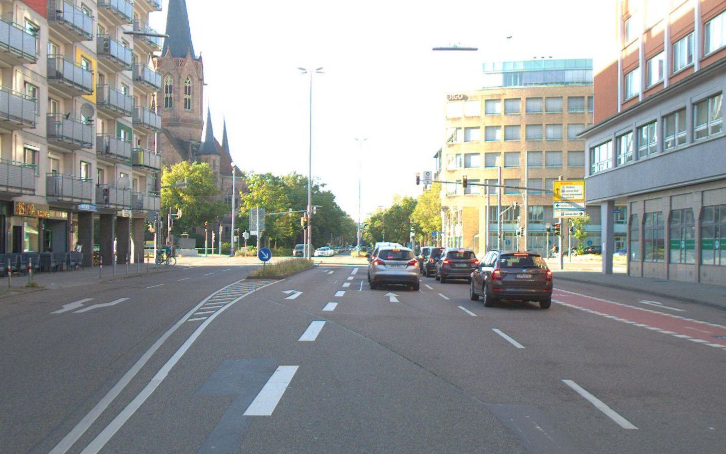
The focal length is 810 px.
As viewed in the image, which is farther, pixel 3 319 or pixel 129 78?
pixel 129 78

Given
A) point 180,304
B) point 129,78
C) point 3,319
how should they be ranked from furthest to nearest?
point 129,78, point 180,304, point 3,319

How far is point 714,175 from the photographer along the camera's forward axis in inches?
1249

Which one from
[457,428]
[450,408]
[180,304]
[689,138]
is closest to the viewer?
[457,428]

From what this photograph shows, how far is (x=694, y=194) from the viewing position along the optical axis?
113ft

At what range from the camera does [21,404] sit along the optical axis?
7727 millimetres

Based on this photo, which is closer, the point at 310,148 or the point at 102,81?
the point at 102,81

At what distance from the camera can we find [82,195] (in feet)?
138

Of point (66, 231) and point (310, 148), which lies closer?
point (66, 231)

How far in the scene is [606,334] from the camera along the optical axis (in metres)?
14.5

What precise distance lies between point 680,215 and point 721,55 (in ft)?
23.3

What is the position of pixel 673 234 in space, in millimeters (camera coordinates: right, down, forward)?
(14225, 344, 37381)

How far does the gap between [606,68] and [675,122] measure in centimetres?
1172

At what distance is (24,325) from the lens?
15508 millimetres

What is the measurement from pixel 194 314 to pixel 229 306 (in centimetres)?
213

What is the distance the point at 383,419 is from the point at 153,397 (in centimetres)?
240

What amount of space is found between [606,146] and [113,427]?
141ft

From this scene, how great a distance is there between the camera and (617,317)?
18.6 m

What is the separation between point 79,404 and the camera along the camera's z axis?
7.64 meters

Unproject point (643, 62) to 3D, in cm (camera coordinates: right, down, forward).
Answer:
(1405, -784, 4093)

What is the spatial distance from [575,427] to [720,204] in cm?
2815

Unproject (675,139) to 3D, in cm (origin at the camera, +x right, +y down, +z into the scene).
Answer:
(1373, -365, 3588)

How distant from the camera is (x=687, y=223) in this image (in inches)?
1392
